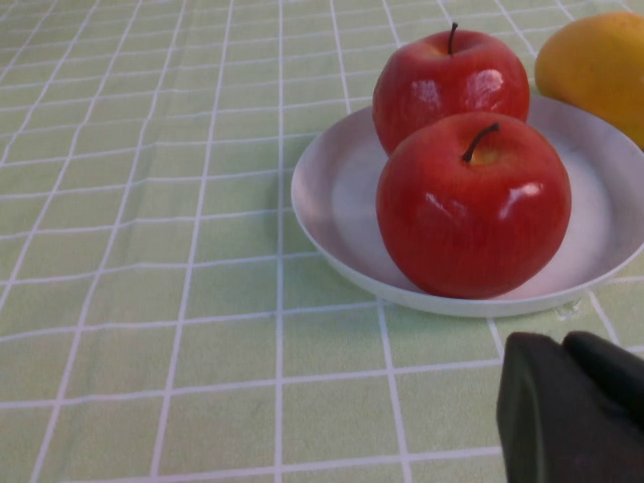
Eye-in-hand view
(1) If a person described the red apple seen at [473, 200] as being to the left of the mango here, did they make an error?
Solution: no
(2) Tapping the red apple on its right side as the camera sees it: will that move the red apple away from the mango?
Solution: yes
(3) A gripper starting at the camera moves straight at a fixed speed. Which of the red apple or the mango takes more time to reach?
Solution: the mango
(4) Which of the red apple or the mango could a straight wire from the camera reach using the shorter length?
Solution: the red apple
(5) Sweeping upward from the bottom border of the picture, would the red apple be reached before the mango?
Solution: yes
